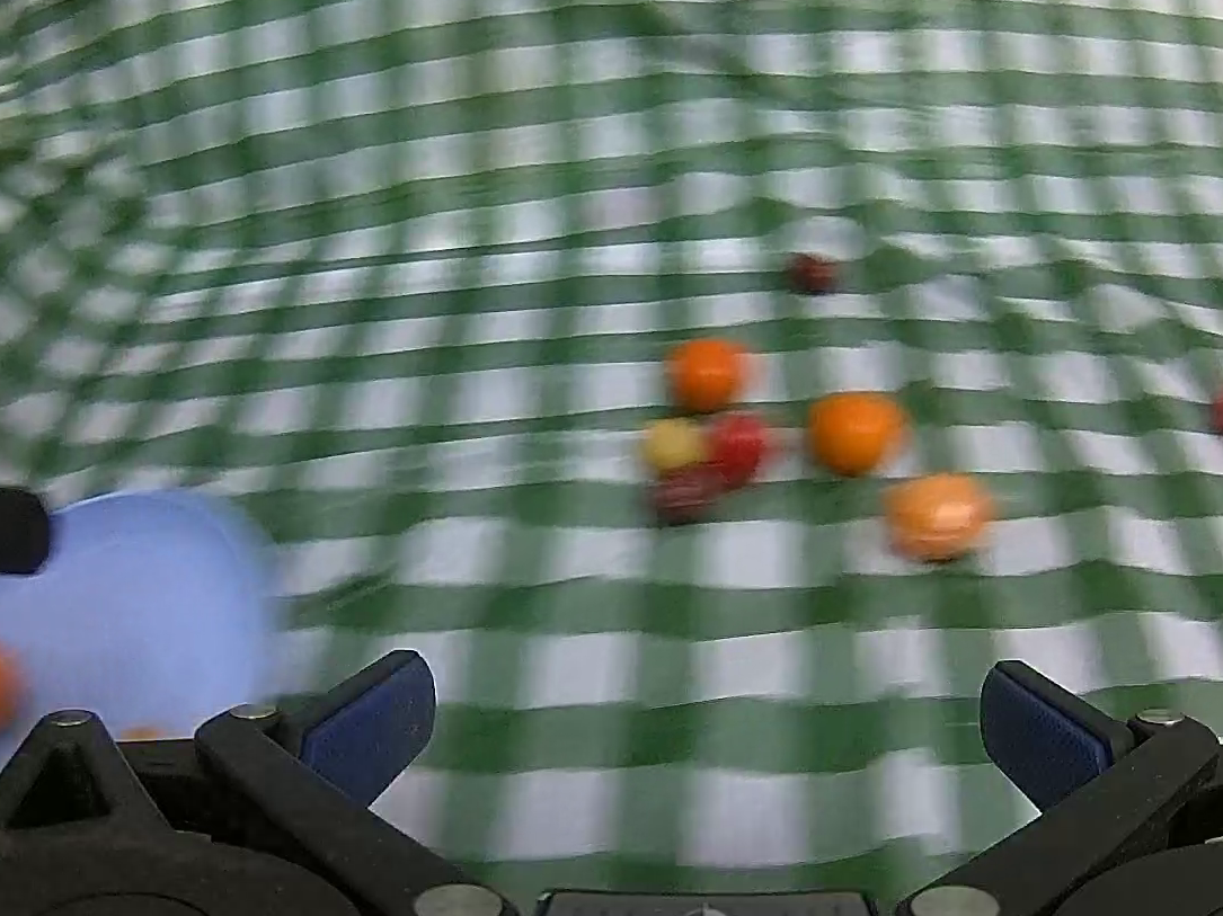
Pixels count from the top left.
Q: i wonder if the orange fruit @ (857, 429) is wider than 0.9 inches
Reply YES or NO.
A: YES
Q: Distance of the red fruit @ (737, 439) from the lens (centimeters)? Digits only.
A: 34.4
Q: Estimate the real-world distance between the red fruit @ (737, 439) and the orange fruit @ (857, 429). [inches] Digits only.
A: 2.0
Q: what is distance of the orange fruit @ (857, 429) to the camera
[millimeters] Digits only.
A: 349
